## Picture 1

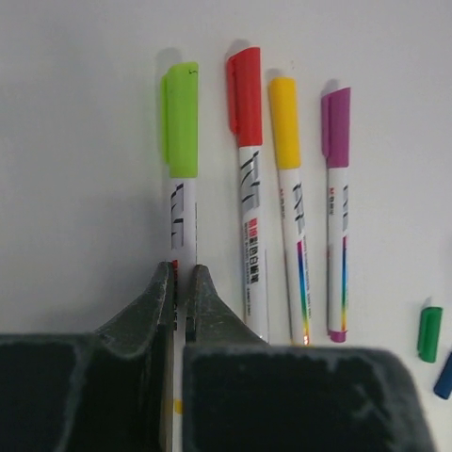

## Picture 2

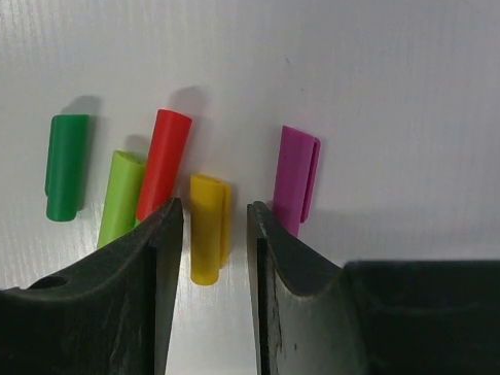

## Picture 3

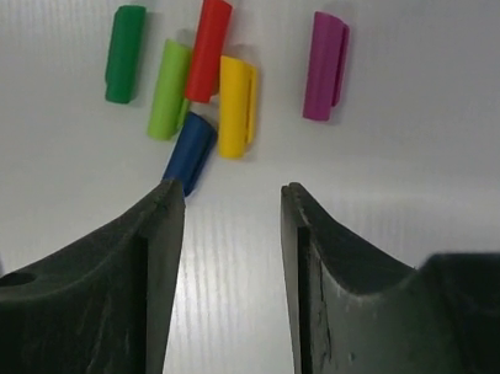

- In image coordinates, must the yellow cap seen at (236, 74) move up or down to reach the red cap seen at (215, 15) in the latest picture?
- up
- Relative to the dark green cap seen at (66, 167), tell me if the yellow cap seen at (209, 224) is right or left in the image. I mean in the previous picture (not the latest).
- right
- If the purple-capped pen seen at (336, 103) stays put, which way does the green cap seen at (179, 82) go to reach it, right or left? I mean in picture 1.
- right
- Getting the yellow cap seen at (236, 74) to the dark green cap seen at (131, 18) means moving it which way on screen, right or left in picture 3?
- left
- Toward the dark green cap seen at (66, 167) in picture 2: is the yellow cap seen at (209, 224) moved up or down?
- up
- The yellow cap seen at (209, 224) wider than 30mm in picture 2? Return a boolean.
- false
